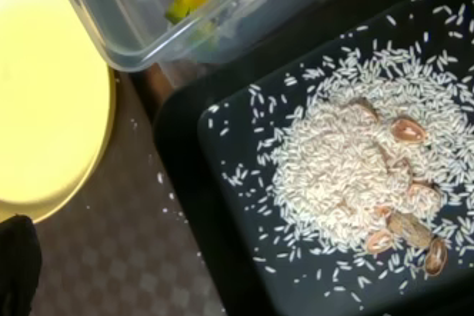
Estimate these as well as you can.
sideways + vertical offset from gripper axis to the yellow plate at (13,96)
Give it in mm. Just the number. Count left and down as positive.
[194, 82]
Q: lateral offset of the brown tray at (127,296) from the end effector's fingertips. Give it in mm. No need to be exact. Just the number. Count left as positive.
93
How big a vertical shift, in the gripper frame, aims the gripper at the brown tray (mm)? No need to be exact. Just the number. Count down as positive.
190
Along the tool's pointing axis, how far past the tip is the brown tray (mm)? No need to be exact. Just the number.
157
